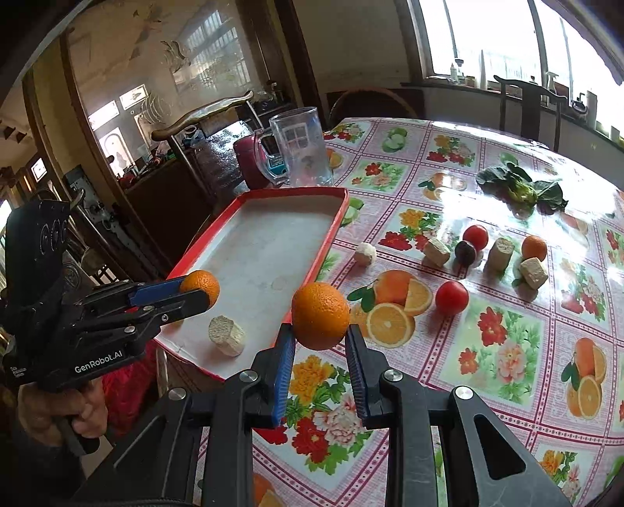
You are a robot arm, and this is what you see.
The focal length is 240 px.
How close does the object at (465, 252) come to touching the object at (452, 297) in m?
0.050 meters.
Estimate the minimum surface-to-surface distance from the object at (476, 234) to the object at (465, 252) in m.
0.009 meters.
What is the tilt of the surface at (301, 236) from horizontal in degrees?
0°.
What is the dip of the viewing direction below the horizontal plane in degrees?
42°.
